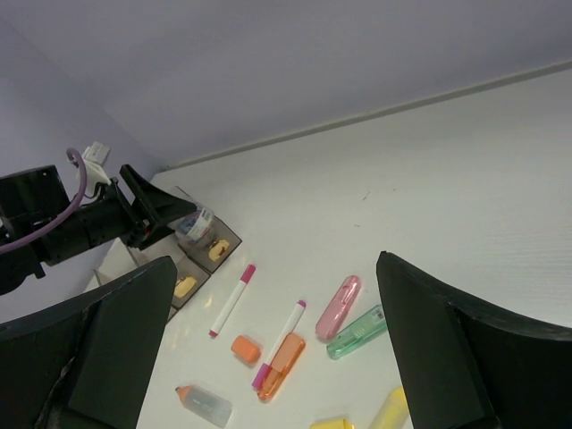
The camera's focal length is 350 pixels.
1. i need the depth for point (291, 272)
Give it in inches. Roughly is fine. Digits only.
20
2. What's the distance from my viewpoint to point (340, 248) (inches)? Roughly is fine. Digits only.
20
3. What is the distance between the camera and point (406, 243) (inches)? Roughly is fine. Digits only.
18
